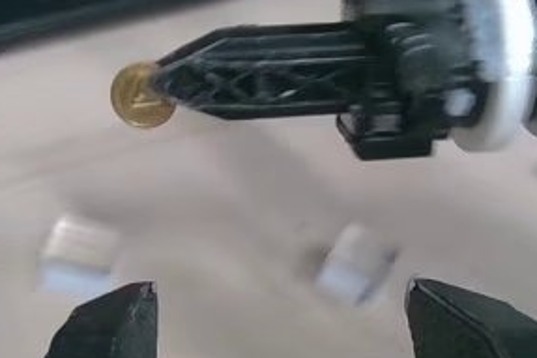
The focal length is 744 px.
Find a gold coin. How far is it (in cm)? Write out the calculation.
Pixel: (144, 96)
Endpoints: (125, 65), (154, 126)
Span in pixels = sqrt((154 - 125)**2 + (126 - 65)**2) = 68 px
True span ~ 2.4 cm
Depth = focal length * true span / span in pixels = 744 * 2.4 / 68 = 26.3 cm
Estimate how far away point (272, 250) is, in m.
0.359
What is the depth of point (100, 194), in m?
0.361
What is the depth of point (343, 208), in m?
0.395
